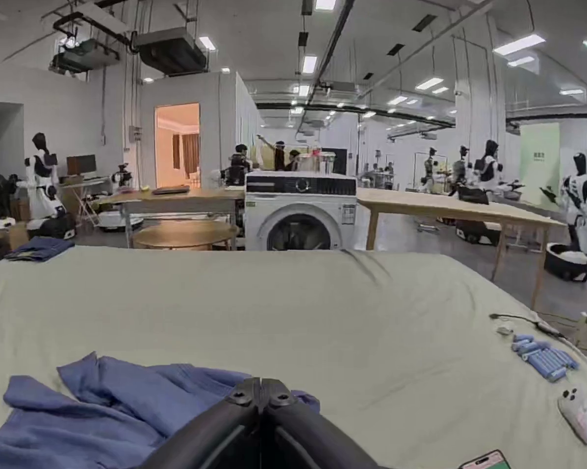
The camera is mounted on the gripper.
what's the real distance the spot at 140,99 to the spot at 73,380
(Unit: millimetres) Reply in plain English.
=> The estimated distance from the spot at 73,380 to the spot at 140,99 is 7002 mm.
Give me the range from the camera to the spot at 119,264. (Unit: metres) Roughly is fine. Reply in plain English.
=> The spot at 119,264 has a depth from the camera of 0.85 m.
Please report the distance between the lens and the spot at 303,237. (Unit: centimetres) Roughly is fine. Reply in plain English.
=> From where the picture was taken, the spot at 303,237 is about 156 cm away.
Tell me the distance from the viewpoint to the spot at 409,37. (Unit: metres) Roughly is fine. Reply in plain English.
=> Seen from the camera, the spot at 409,37 lies at a depth of 6.41 m.
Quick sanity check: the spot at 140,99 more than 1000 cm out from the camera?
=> no
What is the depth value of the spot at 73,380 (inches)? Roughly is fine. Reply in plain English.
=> The range from the camera to the spot at 73,380 is 12 in.
